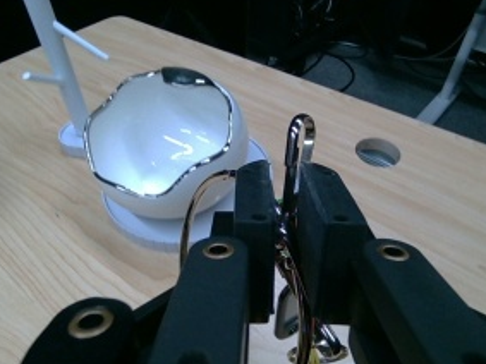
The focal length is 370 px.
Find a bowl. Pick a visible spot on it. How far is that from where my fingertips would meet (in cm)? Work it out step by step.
Where the fingertips would meet: pixel (283, 201), depth: about 11.2 cm
Bowl: pixel (167, 134), depth: about 36.5 cm
Forward = object depth - fingertip depth = 36.5 - 11.2 = 25.3 cm
Right of the fingertips: about -9.3 cm
Down from the fingertips: about -5.1 cm
Distance = sqrt(forward^2 + right^2 + down^2) = sqrt(25.3^2 + (-9.3)^2 + (-5.1)^2) = 27.4 cm
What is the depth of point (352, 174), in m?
0.394
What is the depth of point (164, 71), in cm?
31.3
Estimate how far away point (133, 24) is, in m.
0.658
